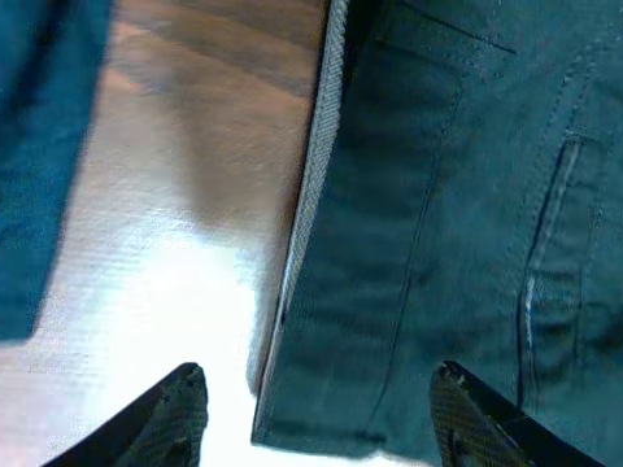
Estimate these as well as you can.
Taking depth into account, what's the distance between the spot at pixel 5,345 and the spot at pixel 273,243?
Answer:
11 cm.
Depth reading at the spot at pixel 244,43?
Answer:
15 cm.
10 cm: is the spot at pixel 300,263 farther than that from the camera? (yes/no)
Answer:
Yes.
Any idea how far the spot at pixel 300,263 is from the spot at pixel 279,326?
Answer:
3 cm.
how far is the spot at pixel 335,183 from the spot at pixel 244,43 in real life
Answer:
6 cm.
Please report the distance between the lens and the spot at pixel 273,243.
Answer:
17 cm.
